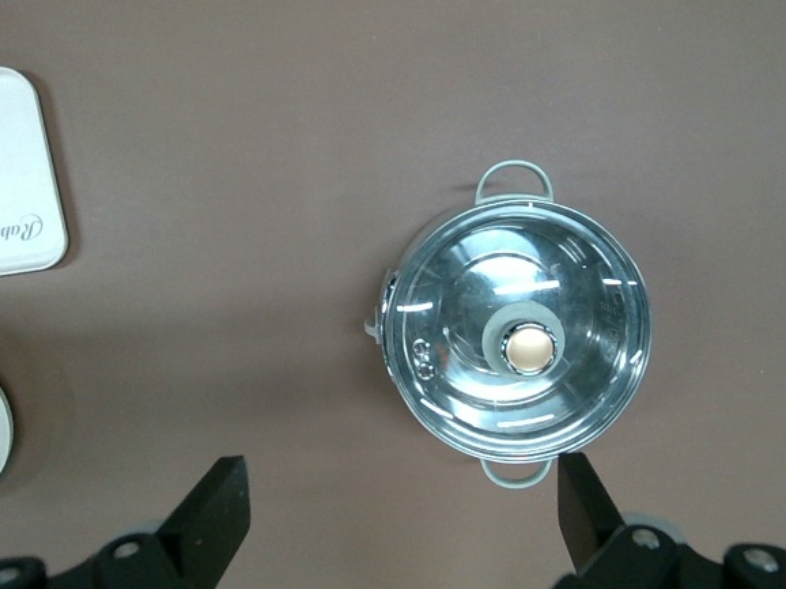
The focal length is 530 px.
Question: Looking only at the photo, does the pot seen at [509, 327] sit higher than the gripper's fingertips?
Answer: Yes

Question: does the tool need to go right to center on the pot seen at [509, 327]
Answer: Yes

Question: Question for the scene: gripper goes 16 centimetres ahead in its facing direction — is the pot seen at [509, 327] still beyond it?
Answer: Yes

